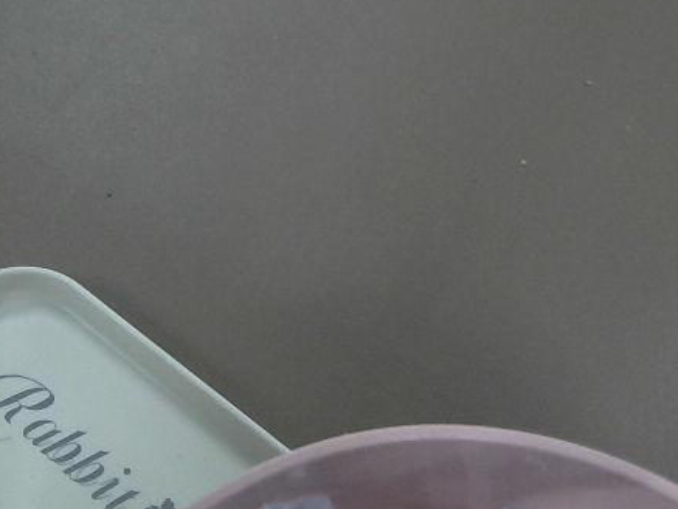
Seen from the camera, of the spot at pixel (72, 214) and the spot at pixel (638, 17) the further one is the spot at pixel (638, 17).
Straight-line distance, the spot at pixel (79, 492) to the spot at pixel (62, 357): 5.1 cm.
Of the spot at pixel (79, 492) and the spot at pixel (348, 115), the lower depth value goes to the spot at pixel (79, 492).
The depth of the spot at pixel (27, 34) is 34.3 cm.
